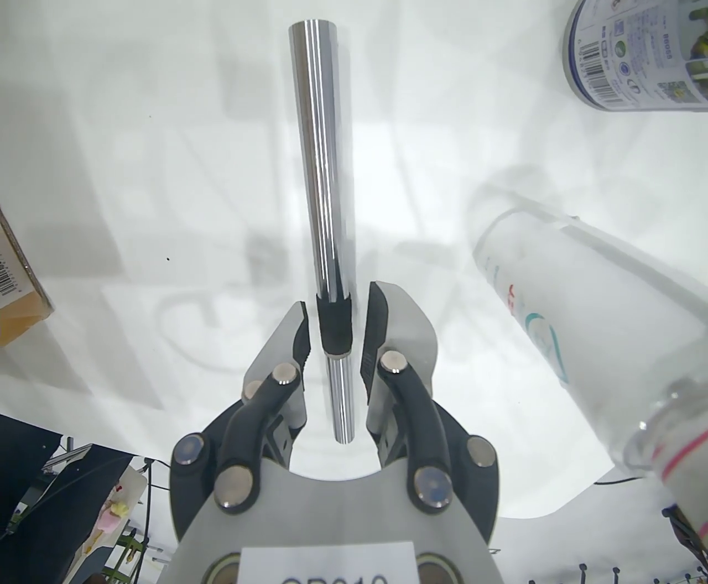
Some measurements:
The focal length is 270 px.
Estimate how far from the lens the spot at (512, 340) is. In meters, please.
0.144 meters
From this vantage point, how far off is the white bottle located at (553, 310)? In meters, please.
0.068 meters
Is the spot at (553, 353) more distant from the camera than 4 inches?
No
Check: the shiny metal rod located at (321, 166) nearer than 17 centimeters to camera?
Yes
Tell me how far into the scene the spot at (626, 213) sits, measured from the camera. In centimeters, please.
10.4 centimeters
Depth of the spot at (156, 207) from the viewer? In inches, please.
5.1 inches
